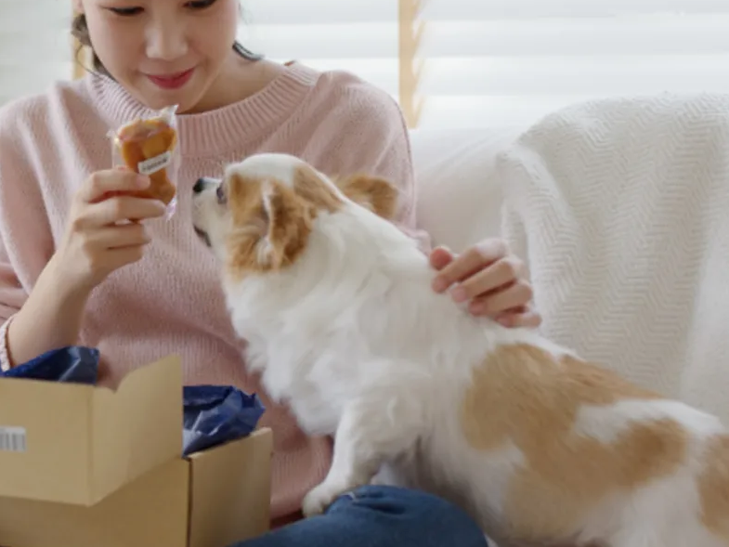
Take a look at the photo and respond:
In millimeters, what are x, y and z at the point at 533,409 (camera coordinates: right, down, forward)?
(156, 125, 1420)

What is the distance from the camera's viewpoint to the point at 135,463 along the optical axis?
1.24m

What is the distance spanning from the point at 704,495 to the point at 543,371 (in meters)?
0.18

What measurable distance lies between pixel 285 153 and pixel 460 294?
1.15ft

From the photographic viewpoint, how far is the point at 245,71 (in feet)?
5.91

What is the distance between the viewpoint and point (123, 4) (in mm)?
1577

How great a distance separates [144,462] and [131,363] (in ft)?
1.35

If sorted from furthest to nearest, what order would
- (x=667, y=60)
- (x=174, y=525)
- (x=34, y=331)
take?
(x=667, y=60) → (x=34, y=331) → (x=174, y=525)

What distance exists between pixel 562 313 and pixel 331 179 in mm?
284

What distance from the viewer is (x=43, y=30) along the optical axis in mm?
3279

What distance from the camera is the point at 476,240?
1.77 metres

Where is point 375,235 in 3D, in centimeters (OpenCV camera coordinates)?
(1, -4, 150)

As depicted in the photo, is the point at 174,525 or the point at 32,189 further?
the point at 32,189

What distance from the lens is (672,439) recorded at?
1.40 m

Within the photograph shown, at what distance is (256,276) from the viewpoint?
1.49 metres

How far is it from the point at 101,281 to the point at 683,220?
25.0 inches

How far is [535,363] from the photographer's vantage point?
4.75 feet

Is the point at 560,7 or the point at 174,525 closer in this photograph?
the point at 174,525

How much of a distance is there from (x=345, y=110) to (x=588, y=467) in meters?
0.55

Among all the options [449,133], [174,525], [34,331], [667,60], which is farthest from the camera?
[667,60]

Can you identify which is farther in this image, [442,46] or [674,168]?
[442,46]

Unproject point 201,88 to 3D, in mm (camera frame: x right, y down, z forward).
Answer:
(-179, -203, 1642)

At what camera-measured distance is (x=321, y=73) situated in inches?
70.3
